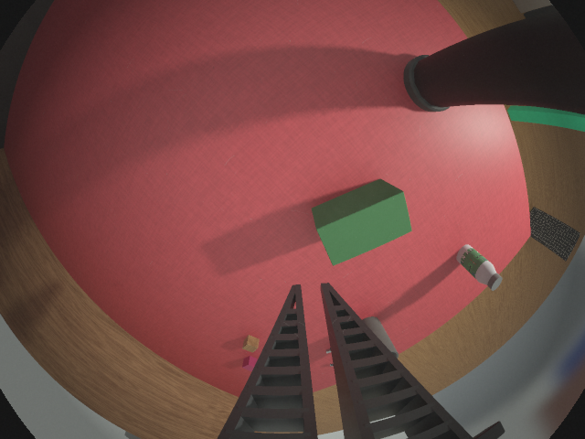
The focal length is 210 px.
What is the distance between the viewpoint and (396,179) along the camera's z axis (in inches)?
11.22

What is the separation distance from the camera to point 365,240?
240mm

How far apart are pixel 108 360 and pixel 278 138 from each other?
0.740 metres

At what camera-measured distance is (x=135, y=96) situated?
0.760ft

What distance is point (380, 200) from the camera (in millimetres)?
223

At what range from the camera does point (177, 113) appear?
0.817 feet

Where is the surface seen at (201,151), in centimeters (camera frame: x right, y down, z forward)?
(-13.1, -9.8, 27.2)

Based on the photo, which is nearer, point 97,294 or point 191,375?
point 97,294

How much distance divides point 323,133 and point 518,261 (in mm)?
2493

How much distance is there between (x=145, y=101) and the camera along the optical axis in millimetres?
237

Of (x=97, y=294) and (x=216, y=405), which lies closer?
(x=97, y=294)

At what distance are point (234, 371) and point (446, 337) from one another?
2214 mm

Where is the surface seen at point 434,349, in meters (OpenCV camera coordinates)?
(1.551, 1.421, 1.609)

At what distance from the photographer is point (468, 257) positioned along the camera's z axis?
0.304 m

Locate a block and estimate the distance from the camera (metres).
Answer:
(361, 220), 0.230 metres

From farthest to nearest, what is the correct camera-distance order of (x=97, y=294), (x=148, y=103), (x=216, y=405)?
(x=216, y=405)
(x=97, y=294)
(x=148, y=103)

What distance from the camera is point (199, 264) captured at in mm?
344

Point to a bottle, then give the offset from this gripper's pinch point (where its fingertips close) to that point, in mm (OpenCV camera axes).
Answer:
(479, 267), offset (332, 51, 159)

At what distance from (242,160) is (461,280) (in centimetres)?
52.1
